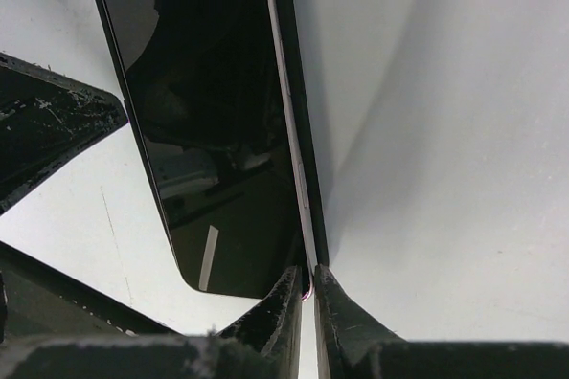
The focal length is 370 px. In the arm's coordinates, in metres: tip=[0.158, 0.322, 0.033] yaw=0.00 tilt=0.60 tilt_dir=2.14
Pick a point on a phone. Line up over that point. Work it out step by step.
Phone: pixel (201, 69)
Going straight down, the gripper lands at: (310, 257)
Gap right in the picture ~ -0.040 m
Gap up in the picture ~ 0.074 m
Picture right, in the arm's axes = (cos(yaw), sin(yaw)) = (cos(0.00), sin(0.00)) = (1.000, 0.000)
Picture up, in the arm's axes = (-sin(yaw), cos(yaw)) = (0.000, 1.000)
Move = gap right * picture right + gap up * picture up = -0.040 * (1.000, 0.000) + 0.074 * (0.000, 1.000) = (-0.040, 0.074) m
Target = tip + move = (0.158, 0.322) + (-0.040, 0.074) = (0.118, 0.396) m
Length of the move = sqrt((-0.040)**2 + 0.074**2) = 0.084 m
Lined up to begin with (within 0.02 m)? 0.084 >= 0.02, so no
